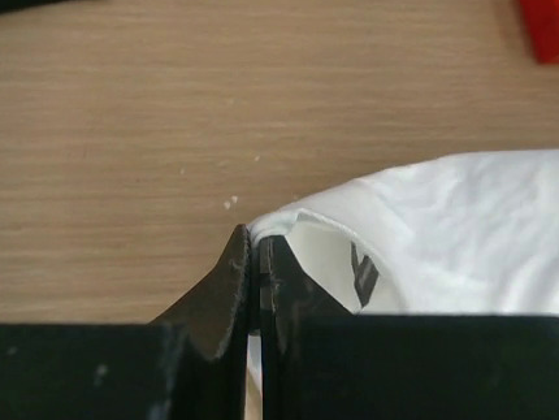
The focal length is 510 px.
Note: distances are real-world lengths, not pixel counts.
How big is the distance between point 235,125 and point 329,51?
0.15 meters

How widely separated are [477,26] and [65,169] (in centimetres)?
52.2

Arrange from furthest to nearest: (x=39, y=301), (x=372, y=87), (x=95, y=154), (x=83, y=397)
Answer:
1. (x=372, y=87)
2. (x=95, y=154)
3. (x=39, y=301)
4. (x=83, y=397)

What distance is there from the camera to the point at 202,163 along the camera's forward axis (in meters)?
0.54

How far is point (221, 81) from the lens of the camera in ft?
1.86

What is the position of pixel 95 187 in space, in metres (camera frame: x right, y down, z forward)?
(-0.189, -0.023, 0.522)

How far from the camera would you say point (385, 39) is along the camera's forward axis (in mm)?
609

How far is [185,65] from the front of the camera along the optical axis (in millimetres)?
564

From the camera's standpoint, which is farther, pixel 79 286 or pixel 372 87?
pixel 372 87

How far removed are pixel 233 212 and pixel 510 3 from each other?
457mm

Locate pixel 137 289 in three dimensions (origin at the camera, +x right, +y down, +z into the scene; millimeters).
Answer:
(-141, 78, 509)

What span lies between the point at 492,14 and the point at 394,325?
711mm

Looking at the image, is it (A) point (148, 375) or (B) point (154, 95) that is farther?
(B) point (154, 95)

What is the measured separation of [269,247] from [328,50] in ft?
1.69

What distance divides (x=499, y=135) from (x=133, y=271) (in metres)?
0.45

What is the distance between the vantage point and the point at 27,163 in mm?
516

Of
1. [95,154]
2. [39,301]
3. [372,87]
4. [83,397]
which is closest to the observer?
[83,397]

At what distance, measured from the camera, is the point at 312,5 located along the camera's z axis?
23.80 inches

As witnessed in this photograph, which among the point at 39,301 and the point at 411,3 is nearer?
the point at 39,301

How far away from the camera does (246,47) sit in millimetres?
580

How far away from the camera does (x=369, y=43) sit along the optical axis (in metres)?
0.60

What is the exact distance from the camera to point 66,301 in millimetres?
497

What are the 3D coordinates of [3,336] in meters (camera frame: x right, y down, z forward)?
(-0.018, 0.008, 0.034)
